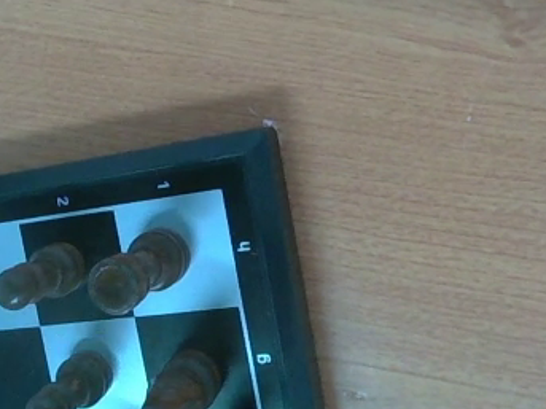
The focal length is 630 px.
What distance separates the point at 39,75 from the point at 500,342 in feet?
0.514

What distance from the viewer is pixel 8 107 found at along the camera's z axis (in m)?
0.194

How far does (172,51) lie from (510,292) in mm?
116

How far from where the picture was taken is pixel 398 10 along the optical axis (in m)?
0.165

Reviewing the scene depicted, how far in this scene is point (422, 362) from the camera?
0.179m

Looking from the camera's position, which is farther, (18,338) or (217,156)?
(18,338)

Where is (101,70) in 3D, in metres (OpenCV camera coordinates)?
(-0.052, -0.041, 0.185)

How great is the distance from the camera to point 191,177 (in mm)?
167

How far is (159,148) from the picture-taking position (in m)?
0.170

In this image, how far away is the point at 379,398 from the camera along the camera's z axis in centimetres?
18.4

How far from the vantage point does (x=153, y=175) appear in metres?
0.169

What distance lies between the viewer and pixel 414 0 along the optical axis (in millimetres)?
164

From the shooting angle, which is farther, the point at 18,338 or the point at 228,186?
the point at 18,338

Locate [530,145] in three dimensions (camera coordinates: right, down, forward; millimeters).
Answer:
(67, -16, 164)

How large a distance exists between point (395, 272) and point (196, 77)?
0.080 meters

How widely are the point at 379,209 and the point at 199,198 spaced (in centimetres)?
5.0

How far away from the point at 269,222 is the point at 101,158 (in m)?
0.051

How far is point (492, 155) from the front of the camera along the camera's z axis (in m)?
0.167

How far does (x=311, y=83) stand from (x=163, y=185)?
0.050m

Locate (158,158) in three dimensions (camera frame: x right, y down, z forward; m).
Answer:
(-0.031, -0.013, 0.169)
